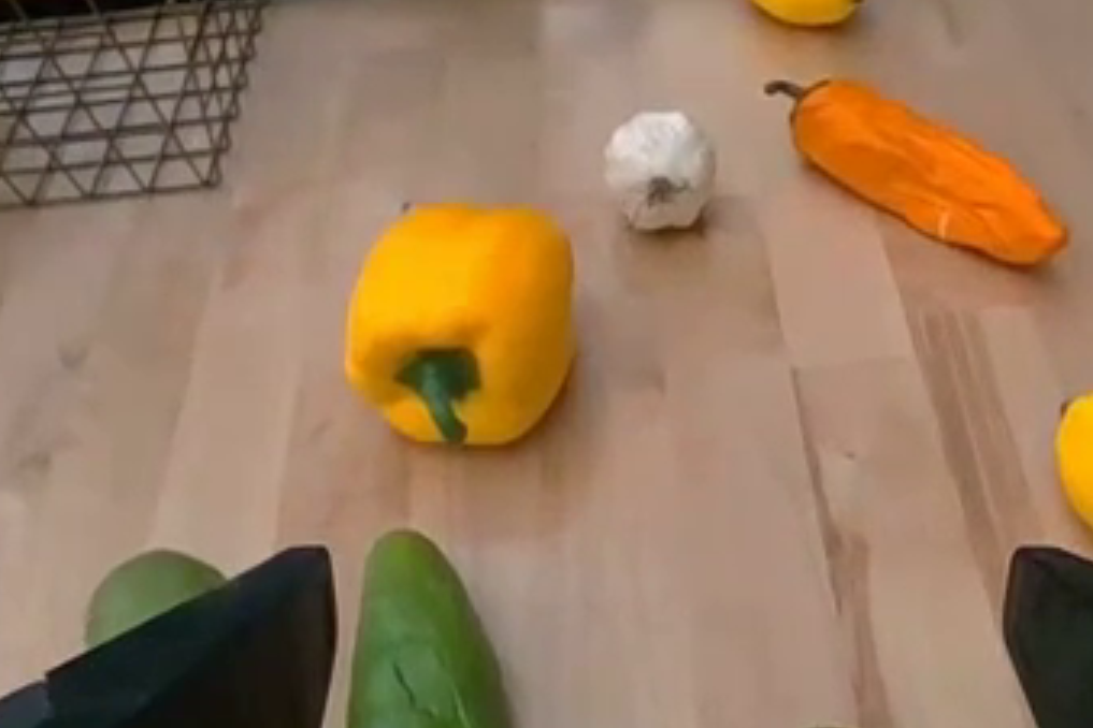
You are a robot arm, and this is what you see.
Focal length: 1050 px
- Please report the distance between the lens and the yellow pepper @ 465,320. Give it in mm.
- I'd say 330 mm.
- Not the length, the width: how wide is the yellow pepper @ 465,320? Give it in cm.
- Approximately 7.5 cm.
